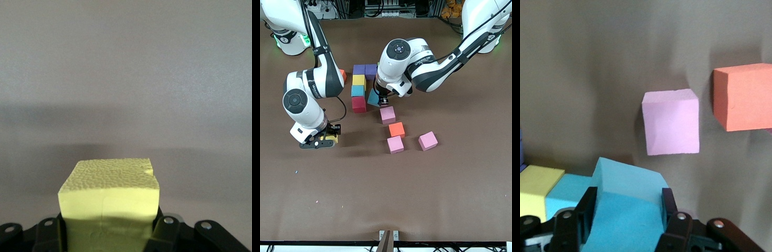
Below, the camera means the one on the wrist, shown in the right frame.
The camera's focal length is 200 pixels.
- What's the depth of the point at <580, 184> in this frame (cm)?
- It's about 30.0 centimetres away.
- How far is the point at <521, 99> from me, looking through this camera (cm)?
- I'd estimate 28.6 centimetres.
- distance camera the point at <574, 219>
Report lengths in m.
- It's about 0.111 metres away.
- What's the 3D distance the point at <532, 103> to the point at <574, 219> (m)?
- That's roughly 0.230 metres.
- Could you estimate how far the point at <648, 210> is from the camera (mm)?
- The camera is 137 millimetres from the point at <648, 210>.
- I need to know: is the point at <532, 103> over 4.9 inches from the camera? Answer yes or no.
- yes
